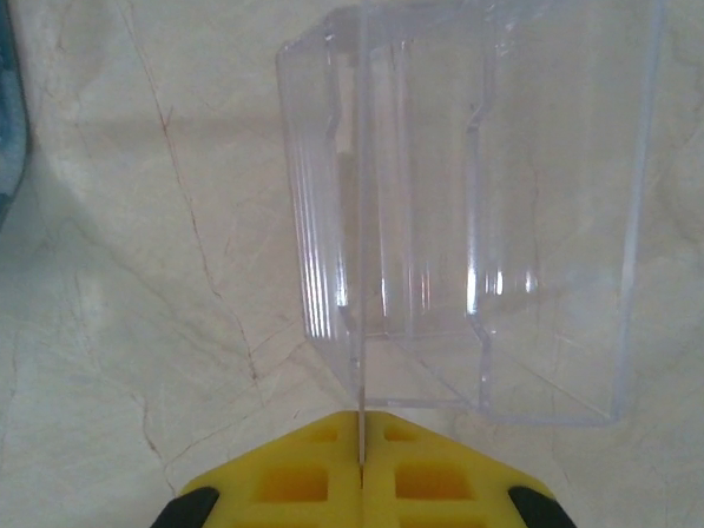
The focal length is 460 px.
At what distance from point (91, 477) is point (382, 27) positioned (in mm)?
208

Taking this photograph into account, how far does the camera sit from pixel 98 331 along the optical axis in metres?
0.174

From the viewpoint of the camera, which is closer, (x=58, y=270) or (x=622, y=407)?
(x=58, y=270)

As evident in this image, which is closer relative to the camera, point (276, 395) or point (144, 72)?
point (144, 72)

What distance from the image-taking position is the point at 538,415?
18.8cm

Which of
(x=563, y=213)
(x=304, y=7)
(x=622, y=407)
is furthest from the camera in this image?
(x=622, y=407)

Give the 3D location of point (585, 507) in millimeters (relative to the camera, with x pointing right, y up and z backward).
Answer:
(103, -107, -202)

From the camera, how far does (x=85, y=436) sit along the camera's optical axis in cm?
18.7

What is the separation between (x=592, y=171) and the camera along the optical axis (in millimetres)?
161

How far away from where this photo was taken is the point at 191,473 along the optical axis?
0.631ft

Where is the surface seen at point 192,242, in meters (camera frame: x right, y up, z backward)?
(-0.057, 0.008, -0.165)

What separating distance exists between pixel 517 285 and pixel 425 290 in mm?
35

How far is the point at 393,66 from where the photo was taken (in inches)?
5.87

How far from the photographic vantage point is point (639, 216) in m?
0.165

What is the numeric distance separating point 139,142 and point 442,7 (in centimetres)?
10.8

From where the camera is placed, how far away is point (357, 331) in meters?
0.173

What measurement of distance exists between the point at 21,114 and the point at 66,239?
43 millimetres
